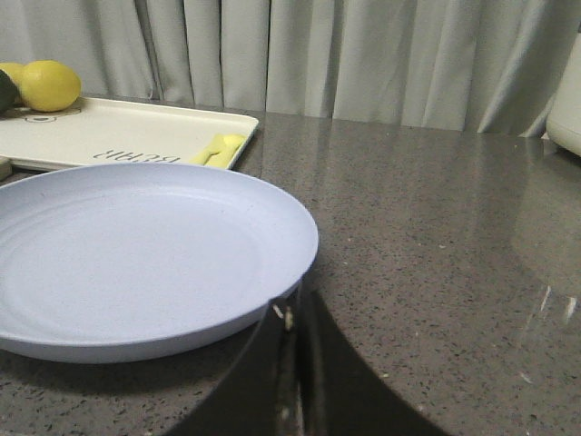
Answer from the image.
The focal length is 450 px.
From the look of it, the plate @ column 132, row 261 is 296mm from the camera.
For alignment with the plate @ column 132, row 261, the direction of travel is left.
